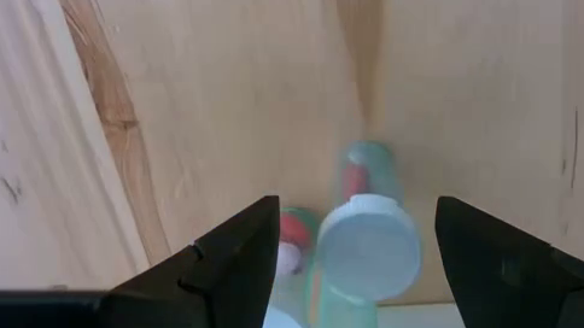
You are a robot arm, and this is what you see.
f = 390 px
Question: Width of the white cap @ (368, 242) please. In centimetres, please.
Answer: 2.7

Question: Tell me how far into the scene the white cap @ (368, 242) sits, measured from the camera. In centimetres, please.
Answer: 10.3

